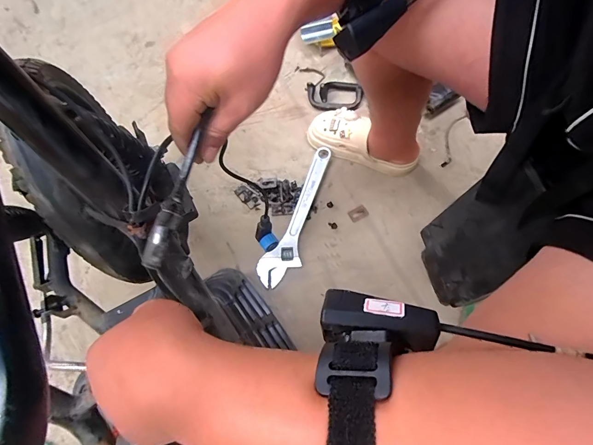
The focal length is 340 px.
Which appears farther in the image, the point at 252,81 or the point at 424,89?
the point at 424,89

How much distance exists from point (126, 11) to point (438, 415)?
139.5 centimetres

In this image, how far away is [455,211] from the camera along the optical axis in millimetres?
590

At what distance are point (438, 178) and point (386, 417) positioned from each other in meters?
0.756

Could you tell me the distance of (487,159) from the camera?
2.712ft

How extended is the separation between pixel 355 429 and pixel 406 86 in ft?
1.639

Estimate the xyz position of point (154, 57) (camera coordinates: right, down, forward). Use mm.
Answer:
(-440, -510, 1049)

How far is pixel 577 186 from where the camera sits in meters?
0.319

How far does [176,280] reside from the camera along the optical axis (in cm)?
33.3

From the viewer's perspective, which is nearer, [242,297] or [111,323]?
[111,323]

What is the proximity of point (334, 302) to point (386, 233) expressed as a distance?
0.575 m

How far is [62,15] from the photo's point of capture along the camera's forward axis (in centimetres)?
111.6

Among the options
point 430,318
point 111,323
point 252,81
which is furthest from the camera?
point 111,323

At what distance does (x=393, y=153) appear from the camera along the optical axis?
73.0cm

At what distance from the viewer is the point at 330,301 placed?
8.61 inches

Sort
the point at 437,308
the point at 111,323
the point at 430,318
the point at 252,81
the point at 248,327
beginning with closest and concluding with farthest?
the point at 430,318
the point at 252,81
the point at 111,323
the point at 248,327
the point at 437,308

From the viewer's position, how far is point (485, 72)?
1.258 ft

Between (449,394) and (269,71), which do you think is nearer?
(449,394)

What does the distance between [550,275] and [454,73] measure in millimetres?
265

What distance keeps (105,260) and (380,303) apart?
0.394 metres

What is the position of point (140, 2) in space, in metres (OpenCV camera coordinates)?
(-0.523, -0.736, 1.136)

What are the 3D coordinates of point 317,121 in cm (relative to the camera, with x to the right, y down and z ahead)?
(5.2, -24.8, 83.0)

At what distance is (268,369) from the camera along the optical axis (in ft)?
0.574
